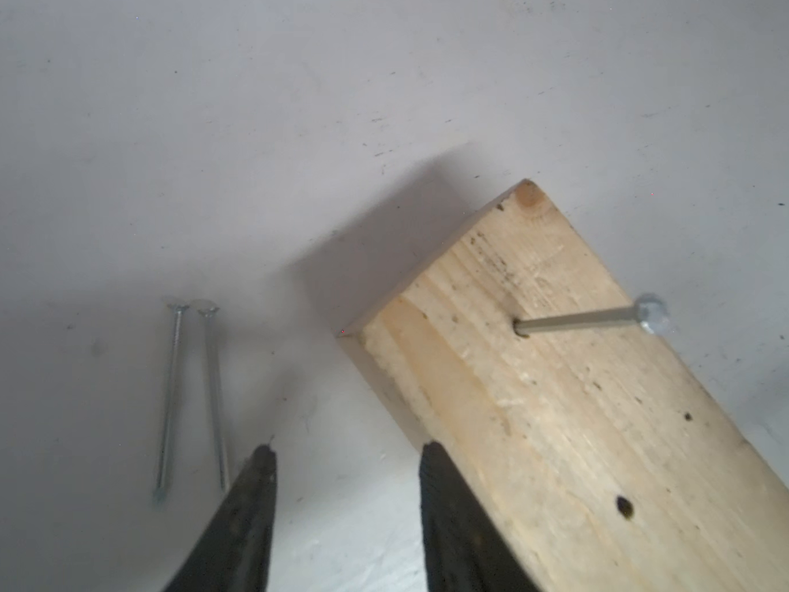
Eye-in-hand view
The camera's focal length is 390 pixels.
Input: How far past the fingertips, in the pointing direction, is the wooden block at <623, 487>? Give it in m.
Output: Roughly 0.006 m ahead of the tips.
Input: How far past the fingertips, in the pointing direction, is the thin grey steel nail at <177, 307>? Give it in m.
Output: Roughly 0.049 m ahead of the tips.
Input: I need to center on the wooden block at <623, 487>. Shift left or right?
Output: Easy: right.
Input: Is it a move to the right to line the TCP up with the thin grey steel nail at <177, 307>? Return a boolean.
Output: false
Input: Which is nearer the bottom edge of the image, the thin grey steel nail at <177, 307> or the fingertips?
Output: The fingertips are closer to the bottom edge than the thin grey steel nail at <177, 307>.
